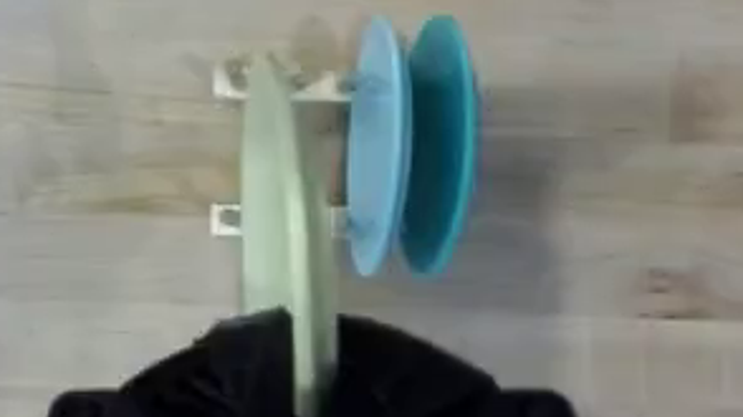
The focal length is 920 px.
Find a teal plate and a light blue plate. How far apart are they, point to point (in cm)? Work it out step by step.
Teal plate: pixel (440, 142), depth ≈ 38.0 cm
Light blue plate: pixel (380, 142), depth ≈ 38.7 cm
Gap in the image plane ≈ 2.4 cm
Depth gap = 38.7 - 38.0 = 0.7 cm
Straight-line distance = sqrt(gap in the image plane^2 + depth gap^2) = sqrt(2.4^2 + 0.7^2) = 2.5 cm
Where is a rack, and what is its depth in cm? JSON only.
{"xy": [324, 89], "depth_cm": 45.4}
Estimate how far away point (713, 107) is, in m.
0.472
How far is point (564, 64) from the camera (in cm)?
47.1
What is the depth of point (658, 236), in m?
0.475
